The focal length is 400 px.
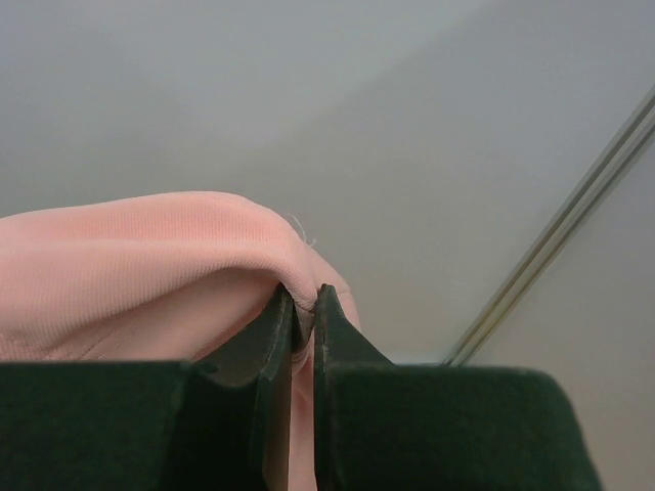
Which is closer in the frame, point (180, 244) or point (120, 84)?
point (180, 244)

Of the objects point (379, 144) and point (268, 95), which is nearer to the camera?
point (268, 95)

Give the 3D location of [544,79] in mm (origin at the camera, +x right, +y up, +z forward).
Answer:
(260, 193, 465)

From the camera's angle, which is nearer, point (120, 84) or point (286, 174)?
point (120, 84)

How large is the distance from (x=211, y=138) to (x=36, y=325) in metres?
0.37

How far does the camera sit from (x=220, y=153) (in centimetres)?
46.2

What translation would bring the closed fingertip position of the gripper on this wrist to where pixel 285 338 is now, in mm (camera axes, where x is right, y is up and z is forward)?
(-3, -3, -54)

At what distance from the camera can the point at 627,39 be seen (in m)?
0.45

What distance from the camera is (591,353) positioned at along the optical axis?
570 mm

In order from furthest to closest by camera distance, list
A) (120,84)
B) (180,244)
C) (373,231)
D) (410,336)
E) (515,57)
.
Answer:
(410,336) > (373,231) > (515,57) > (120,84) > (180,244)

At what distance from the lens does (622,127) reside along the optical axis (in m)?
0.53

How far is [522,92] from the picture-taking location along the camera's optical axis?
1.548 ft

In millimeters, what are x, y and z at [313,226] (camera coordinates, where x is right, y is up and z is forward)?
(-15, 22, 558)

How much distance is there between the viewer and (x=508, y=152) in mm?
528

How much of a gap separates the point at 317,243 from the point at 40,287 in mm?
480

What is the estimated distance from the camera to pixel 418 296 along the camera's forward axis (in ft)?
2.31

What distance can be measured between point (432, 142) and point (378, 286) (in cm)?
26.7

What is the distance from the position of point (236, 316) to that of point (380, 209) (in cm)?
44.5

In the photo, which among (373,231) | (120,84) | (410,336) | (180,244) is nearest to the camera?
(180,244)

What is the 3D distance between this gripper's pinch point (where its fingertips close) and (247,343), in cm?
6.0

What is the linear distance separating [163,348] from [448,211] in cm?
52.0

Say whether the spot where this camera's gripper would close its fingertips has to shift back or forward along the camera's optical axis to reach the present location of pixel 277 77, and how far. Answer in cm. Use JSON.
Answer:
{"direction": "forward", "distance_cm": 26.7}

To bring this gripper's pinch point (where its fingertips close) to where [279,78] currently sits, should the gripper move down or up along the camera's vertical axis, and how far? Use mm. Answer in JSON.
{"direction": "up", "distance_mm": 193}

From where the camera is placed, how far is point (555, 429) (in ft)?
0.10

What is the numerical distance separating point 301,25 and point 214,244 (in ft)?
1.12

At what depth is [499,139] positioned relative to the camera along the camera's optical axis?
511 millimetres

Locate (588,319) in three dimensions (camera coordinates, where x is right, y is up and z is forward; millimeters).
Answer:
(387, -113, 577)
